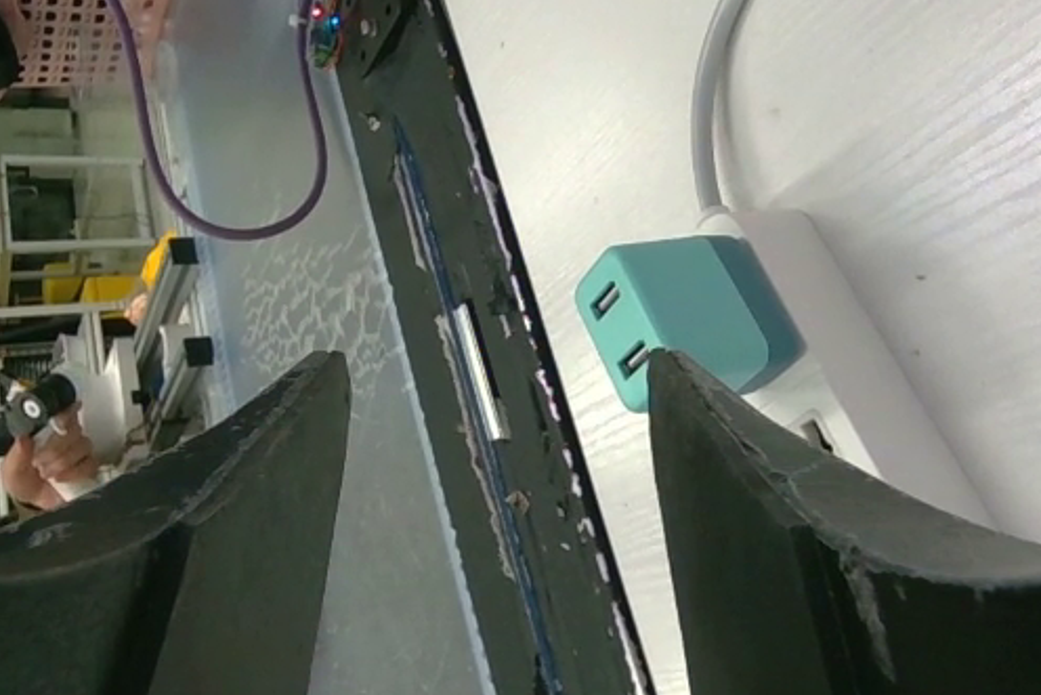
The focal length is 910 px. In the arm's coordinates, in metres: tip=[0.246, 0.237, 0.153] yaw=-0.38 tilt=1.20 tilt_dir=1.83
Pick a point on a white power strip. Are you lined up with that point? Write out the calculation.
White power strip: at (855, 389)
Going straight down, the gripper lands at: (979, 315)
Offset right in the image ≈ -0.020 m
Offset up in the image ≈ -0.020 m
Image right, in the arm's axes = (cos(yaw), sin(yaw)) = (cos(-0.38), sin(-0.38)) = (0.929, -0.371)
Image up, in the arm's axes = (-sin(yaw), cos(yaw)) = (0.371, 0.929)
Move = offset right · image right + offset up · image up = -0.020 · (0.929, -0.371) + (-0.020) · (0.371, 0.929) = (-0.026, -0.011) m
Target = tip + move = (0.246, 0.237) + (-0.026, -0.011) = (0.220, 0.226) m
Distance to move = √((-0.026)² + (-0.011)²) = 0.028 m
Lined up (within 0.02 m)? 0.028 ≥ 0.02, so no
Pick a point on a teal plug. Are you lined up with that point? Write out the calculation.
Teal plug: at (678, 311)
Going straight down, the gripper lands at: (979, 315)
Offset right in the image ≈ -0.039 m
Offset up in the image ≈ 0.002 m
Image right, in the arm's axes = (cos(yaw), sin(yaw)) = (cos(-0.38), sin(-0.38)) = (0.929, -0.371)
Image up, in the arm's axes = (-sin(yaw), cos(yaw)) = (0.371, 0.929)
Move = offset right · image right + offset up · image up = -0.039 · (0.929, -0.371) + 0.002 · (0.371, 0.929) = (-0.035, 0.016) m
Target = tip + move = (0.246, 0.237) + (-0.035, 0.016) = (0.211, 0.253) m
Distance to move = √((-0.035)² + 0.016²) = 0.038 m
Lined up (within 0.02 m)? 0.038 ≥ 0.02, so no
